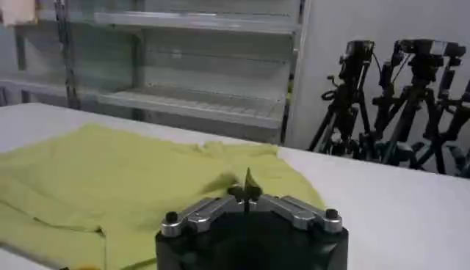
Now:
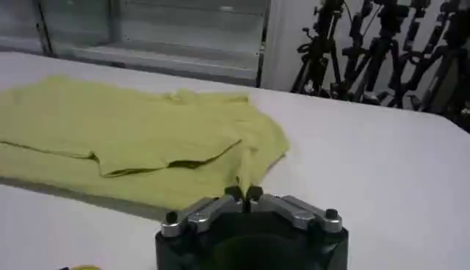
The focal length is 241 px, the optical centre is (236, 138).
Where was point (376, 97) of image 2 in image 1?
[410, 148]
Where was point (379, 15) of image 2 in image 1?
[410, 63]
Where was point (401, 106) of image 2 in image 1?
[440, 156]
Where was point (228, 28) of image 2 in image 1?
[250, 75]
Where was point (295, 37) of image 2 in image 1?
[319, 84]
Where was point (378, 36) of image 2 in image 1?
[410, 84]
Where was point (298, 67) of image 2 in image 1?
[322, 114]
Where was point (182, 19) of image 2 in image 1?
[204, 66]
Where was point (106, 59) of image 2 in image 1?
[127, 105]
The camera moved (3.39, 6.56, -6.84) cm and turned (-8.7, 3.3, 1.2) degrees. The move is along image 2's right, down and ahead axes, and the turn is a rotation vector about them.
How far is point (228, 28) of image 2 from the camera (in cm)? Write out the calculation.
Match in image 1: (250, 75)
Lens distortion: small
Corrected for the turn = (250, 75) rotated by (8.7, -3.3, -1.2) degrees = (235, 34)
Disparity in x = 235 − 228 = 7 px, too small to triangulate
Estimated depth ≈ 130.3 cm
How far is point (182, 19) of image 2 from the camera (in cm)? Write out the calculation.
Match in image 1: (204, 66)
Lens distortion: small
Corrected for the turn = (204, 66) rotated by (8.7, -3.3, -1.2) degrees = (185, 24)
Disparity in y = 24 − 19 = 5 px, too small to triangulate
Estimated depth ≈ 132.8 cm
